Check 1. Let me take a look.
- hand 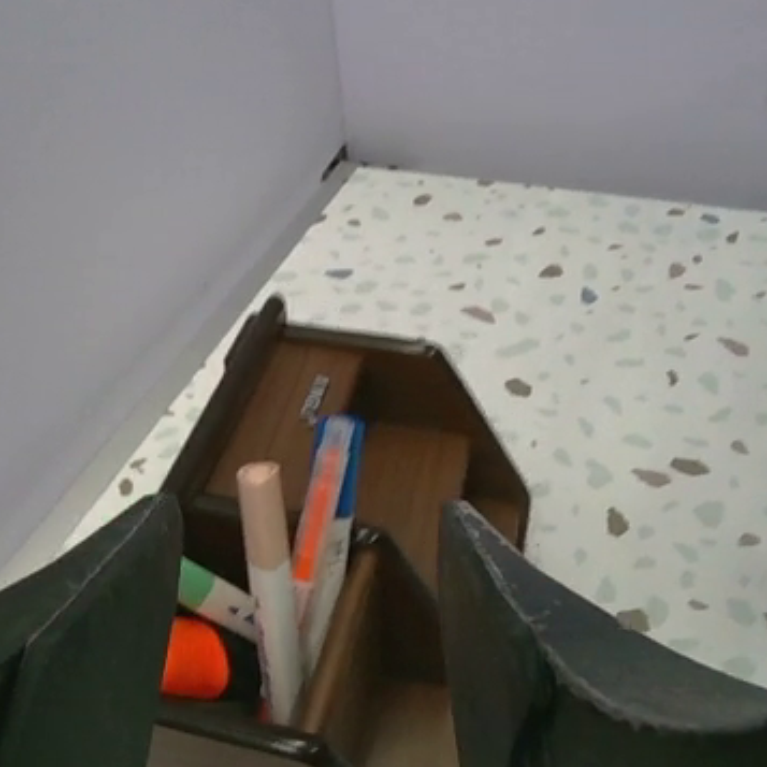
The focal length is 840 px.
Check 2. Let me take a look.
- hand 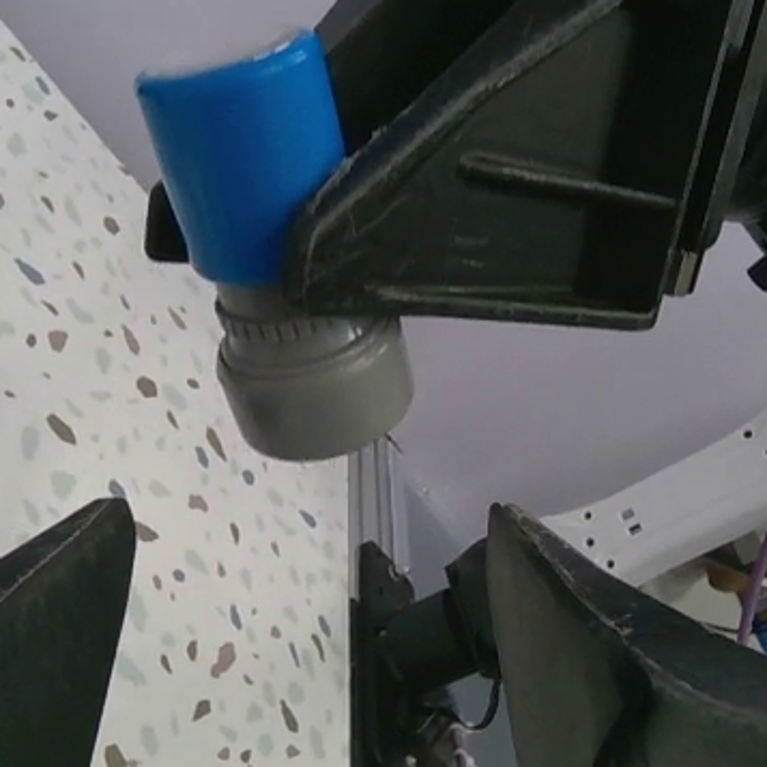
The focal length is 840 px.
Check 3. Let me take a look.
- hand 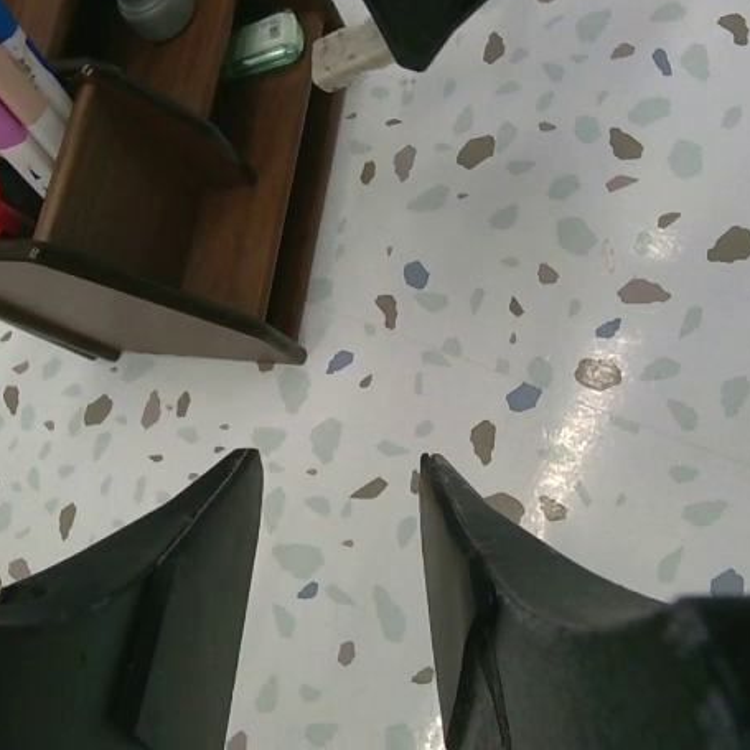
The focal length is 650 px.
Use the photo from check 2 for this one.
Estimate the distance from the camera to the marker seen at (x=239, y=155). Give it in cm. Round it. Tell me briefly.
Approximately 11 centimetres.
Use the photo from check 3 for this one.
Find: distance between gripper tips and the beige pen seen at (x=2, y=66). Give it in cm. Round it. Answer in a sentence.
The fingertips are 19 centimetres from the beige pen seen at (x=2, y=66).
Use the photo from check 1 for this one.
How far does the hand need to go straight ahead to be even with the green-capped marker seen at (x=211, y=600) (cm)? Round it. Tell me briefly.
Roughly 5 centimetres ahead of the tips.
